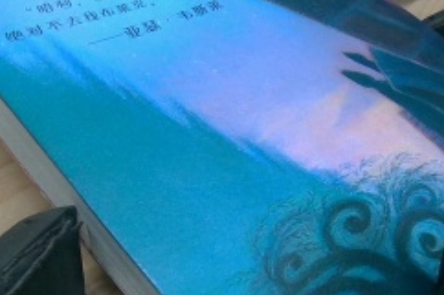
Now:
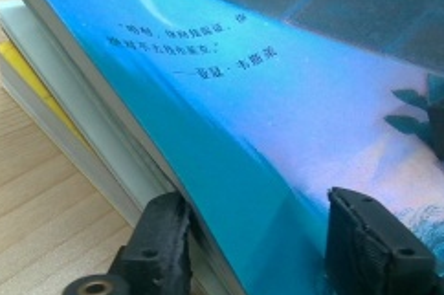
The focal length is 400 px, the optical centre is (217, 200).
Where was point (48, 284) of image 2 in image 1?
out of view
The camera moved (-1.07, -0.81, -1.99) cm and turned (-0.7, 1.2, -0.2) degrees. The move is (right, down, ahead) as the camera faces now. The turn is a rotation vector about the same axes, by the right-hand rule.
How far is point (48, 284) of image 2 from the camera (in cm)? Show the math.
Match in image 1: out of view, so can't triangulate
Estimated depth ≈ 12.8 cm
